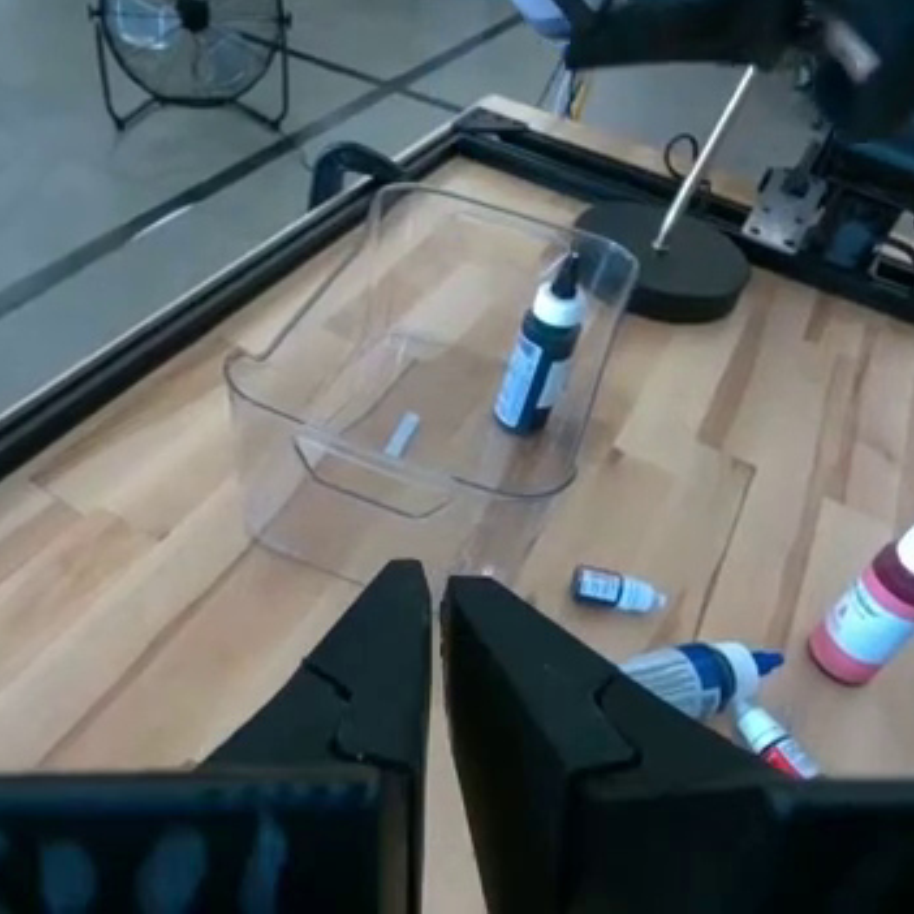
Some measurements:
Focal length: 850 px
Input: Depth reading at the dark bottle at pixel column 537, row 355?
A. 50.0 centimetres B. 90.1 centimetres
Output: A. 50.0 centimetres
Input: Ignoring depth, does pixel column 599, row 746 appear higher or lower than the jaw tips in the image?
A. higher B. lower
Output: B. lower
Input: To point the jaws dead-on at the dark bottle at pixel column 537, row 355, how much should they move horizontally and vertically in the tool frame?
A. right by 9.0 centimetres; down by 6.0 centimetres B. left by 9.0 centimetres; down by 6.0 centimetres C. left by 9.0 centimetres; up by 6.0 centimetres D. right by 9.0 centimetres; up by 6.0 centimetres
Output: A. right by 9.0 centimetres; down by 6.0 centimetres
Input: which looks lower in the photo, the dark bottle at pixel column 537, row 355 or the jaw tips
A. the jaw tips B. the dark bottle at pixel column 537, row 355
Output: A. the jaw tips
